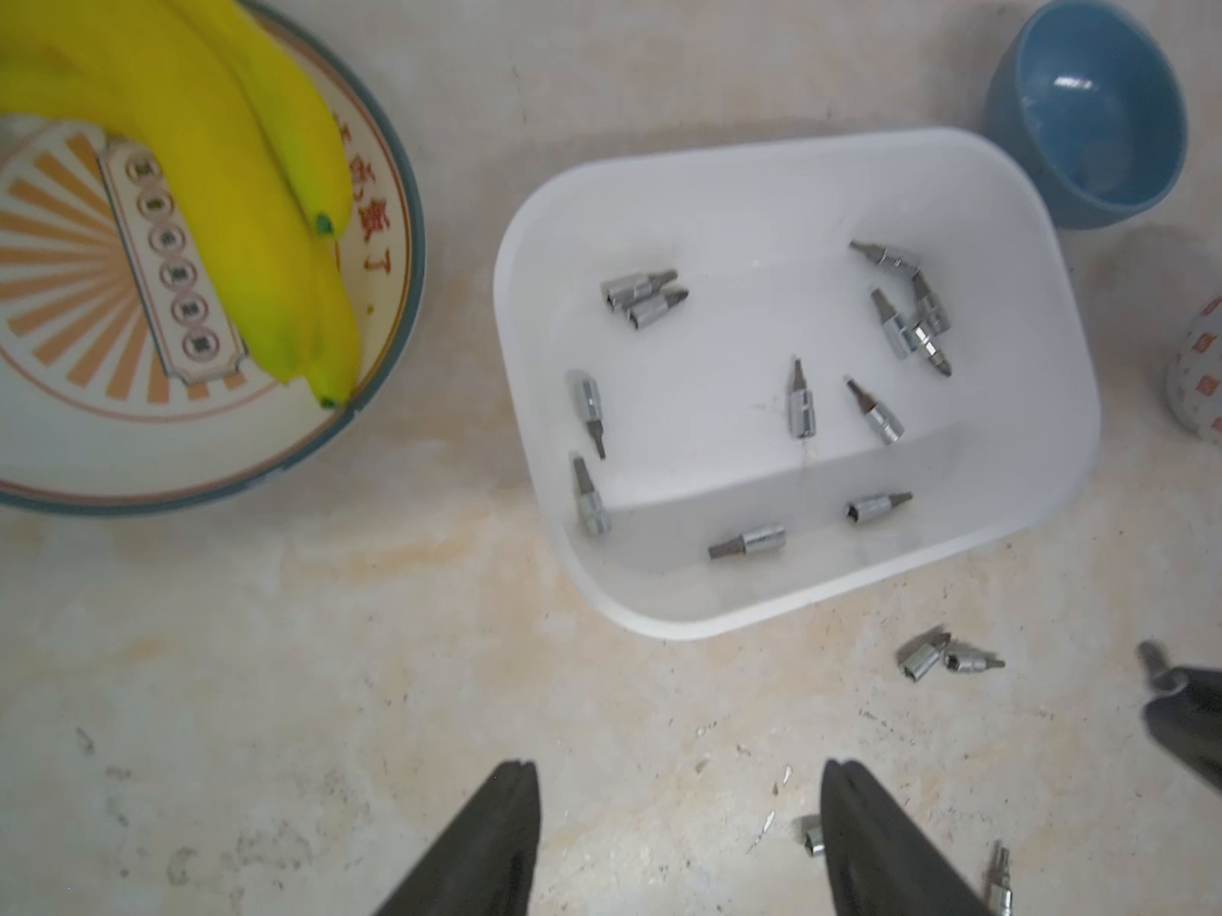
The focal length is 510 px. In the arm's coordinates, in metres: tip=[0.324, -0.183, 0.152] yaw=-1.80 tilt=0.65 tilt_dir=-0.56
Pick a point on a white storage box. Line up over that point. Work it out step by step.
White storage box: pixel (749, 212)
Spot straight below the gripper: (584, 642)
Error right in the picture ≈ 0.064 m
Error up in the picture ≈ 0.175 m
Picture right, in the arm's axes = (cos(yaw), sin(yaw)) = (cos(-1.80), sin(-1.80)) = (-0.227, -0.974)
Picture up, in the arm's axes = (-sin(yaw), cos(yaw)) = (0.974, -0.227)
Move = error right × picture right + error up × picture up = 0.064 × (-0.227, -0.974) + 0.175 × (0.974, -0.227) = (0.156, -0.102) m
New position = tip + move = (0.324, -0.183) + (0.156, -0.102) = (0.480, -0.285) m
Distance to move = √(0.156² + (-0.102)²) = 0.186 m
Lined up already (within 0.02 m)? 0.186 ≥ 0.02, so no
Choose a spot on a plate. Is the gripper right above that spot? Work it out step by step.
Plate: pixel (72, 475)
Spot straight below the gripper: (584, 642)
Error right in the picture ≈ -0.184 m
Error up in the picture ≈ 0.064 m
Picture right, in the arm's axes = (cos(yaw), sin(yaw)) = (cos(-1.80), sin(-1.80)) = (-0.227, -0.974)
Picture up, in the arm's axes = (-sin(yaw), cos(yaw)) = (0.974, -0.227)
Move = error right × picture right + error up × picture up = -0.184 × (-0.227, -0.974) + 0.064 × (0.974, -0.227) = (0.104, 0.165) m
New position = tip + move = (0.324, -0.183) + (0.104, 0.165) = (0.428, -0.018) m
Distance to move = √(0.104² + 0.165²) = 0.195 m
Lined up (within 0.02 m)? 0.195 ≥ 0.02, so no
